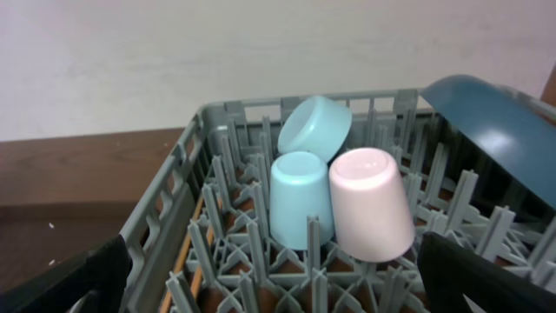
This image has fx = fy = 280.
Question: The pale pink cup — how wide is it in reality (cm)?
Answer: I'd say 6.3cm.

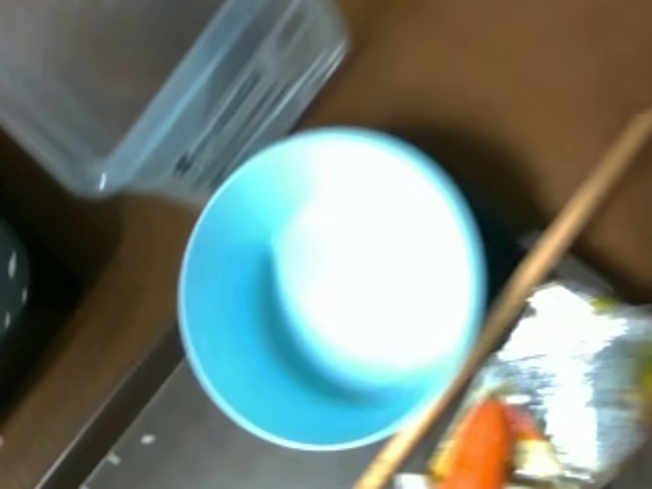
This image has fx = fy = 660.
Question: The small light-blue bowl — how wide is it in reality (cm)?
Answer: I'd say 12.0cm.

